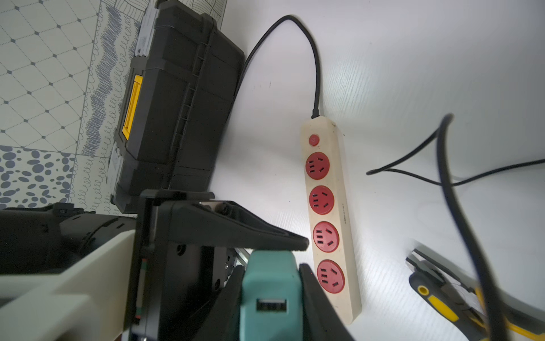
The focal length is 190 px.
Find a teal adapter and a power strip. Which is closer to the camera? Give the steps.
Teal adapter: at (271, 304), depth ~ 7.7 cm
Power strip: at (326, 193), depth ~ 26.0 cm
Compare the depths: 7.7 < 26.0
Closer to the camera: teal adapter
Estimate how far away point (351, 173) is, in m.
0.27
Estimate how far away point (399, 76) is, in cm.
24.2
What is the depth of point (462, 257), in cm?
19.0
